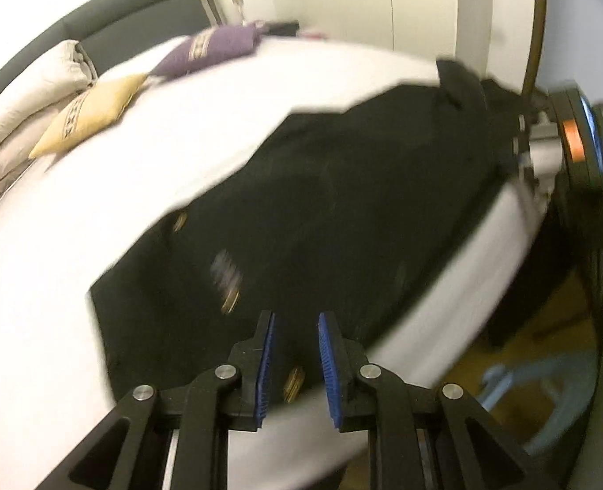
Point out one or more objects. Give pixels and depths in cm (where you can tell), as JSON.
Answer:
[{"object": "purple cushion", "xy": [212, 50], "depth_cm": 81.5}, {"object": "white bed", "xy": [62, 253], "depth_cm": 32.5}, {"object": "yellow cushion", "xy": [89, 114], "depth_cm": 63.0}, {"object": "folded beige duvet", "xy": [14, 116]}]

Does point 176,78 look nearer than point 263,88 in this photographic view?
No

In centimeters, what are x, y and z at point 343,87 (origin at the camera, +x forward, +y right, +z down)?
(50.5, 9.0, -33.4)

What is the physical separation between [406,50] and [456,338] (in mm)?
2048

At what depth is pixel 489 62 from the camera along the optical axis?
1.210 metres

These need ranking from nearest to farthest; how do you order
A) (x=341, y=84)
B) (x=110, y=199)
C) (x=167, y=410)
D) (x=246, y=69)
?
1. (x=167, y=410)
2. (x=110, y=199)
3. (x=341, y=84)
4. (x=246, y=69)

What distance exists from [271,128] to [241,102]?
16.8cm

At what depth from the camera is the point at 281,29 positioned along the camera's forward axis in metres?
1.562

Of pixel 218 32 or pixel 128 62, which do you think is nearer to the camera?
pixel 218 32

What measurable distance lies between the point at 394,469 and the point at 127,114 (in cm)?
96.9

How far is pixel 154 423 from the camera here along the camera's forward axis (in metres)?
0.052

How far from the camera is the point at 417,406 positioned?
0.061 metres

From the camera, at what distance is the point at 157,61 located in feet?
3.533

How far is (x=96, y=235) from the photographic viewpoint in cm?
33.1

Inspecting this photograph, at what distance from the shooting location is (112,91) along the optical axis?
0.658 m

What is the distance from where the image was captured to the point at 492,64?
1198 mm

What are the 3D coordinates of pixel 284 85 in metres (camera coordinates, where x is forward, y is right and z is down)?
(0.547, -0.037, -0.362)

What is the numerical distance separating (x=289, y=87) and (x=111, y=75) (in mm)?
1358
